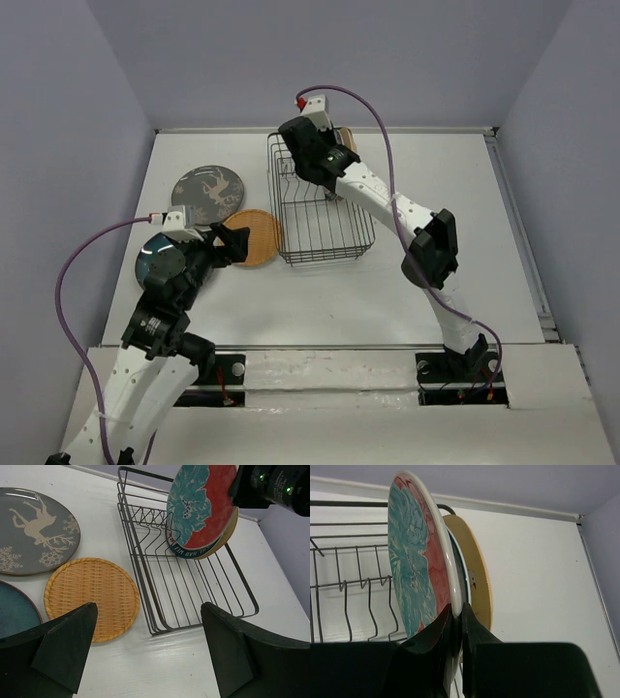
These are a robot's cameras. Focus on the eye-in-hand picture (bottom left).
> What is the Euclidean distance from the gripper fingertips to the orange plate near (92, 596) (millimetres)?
256 mm
